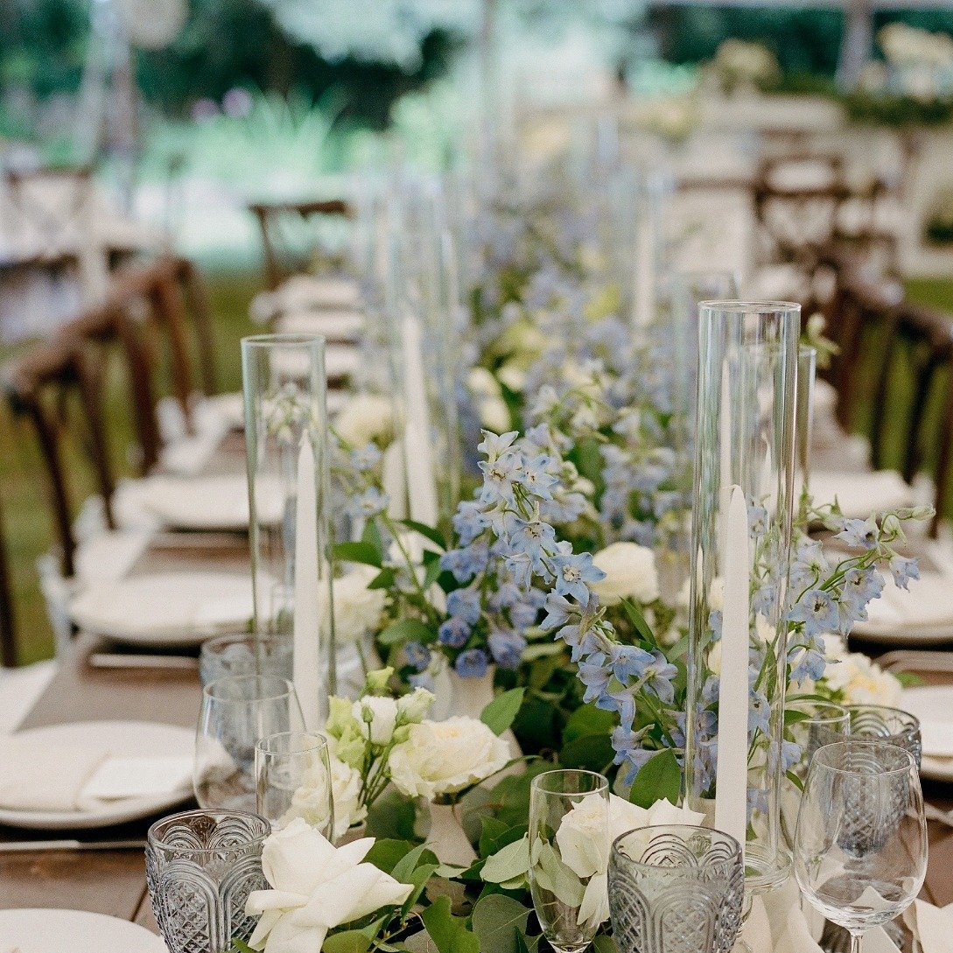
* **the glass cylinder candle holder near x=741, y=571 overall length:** 36 centimeters.
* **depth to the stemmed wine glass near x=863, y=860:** 165 centimeters.
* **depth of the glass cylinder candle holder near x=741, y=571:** 156 centimeters.
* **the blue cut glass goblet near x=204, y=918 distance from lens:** 157 centimeters.
